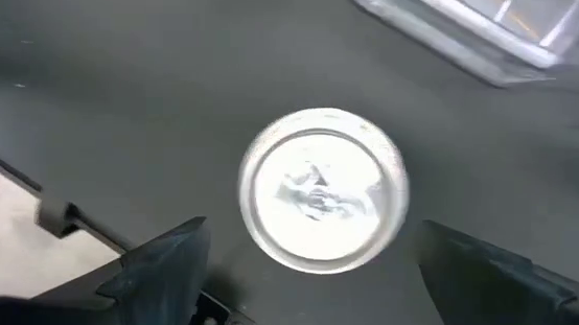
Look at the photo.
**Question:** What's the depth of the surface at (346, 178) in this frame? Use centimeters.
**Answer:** Approx. 13.0 centimeters

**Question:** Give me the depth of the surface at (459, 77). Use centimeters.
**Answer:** Approx. 22.3 centimeters

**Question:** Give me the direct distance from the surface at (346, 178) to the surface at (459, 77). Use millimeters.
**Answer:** Approx. 142 millimeters

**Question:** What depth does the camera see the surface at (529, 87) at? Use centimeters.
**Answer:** Approx. 21.7 centimeters

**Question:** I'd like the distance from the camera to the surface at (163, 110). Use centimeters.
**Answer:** Approx. 26.1 centimeters

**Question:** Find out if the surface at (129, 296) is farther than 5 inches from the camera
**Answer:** No

